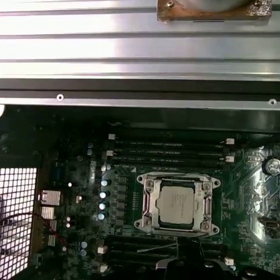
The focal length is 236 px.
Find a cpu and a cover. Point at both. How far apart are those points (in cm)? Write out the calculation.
Cpu: pixel (177, 200), depth ≈ 28.0 cm
Cover: pixel (149, 202), depth ≈ 28.6 cm
Gap across the image ≈ 3.4 cm
Depth gap = 28.6 - 28.0 = 0.6 cm
Distance = √(gap across the image² + depth gap²) = √(3.4² + 0.6²) = 3.5 cm
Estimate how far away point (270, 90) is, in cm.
14.5
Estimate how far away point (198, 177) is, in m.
0.288
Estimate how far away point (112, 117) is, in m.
0.271
